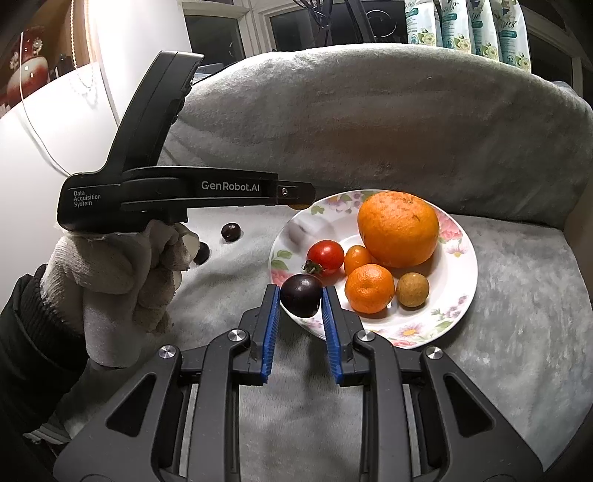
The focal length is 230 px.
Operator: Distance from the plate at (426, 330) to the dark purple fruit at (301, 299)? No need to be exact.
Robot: Approximately 87 millimeters
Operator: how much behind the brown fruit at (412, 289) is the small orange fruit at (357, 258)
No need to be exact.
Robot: Approximately 37 millimeters
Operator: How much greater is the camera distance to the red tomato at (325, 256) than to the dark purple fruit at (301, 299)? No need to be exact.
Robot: Approximately 73 millimeters
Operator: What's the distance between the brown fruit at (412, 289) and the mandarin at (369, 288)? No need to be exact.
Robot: Approximately 34 millimeters
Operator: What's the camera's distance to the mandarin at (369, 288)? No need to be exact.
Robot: Approximately 150 millimeters
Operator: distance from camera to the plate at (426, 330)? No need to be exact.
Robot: Approximately 122 millimeters
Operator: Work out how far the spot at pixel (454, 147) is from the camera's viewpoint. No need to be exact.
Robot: Approximately 189 millimeters
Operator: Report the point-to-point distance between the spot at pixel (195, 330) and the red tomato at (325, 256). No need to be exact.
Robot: Approximately 138 millimeters
